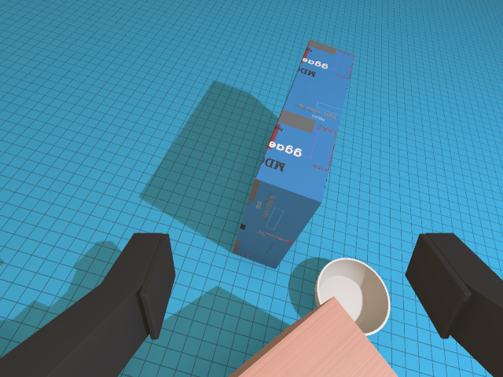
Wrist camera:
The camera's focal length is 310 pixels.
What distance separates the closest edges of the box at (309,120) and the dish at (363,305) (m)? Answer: 0.034 meters
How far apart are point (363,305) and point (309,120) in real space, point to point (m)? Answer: 0.178 meters
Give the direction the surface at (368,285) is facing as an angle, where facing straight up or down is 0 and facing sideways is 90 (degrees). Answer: 66 deg
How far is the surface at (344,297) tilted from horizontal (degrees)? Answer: 0 deg
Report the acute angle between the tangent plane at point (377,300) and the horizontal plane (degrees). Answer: 70 deg
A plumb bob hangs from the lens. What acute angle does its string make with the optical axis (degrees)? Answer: 34 deg
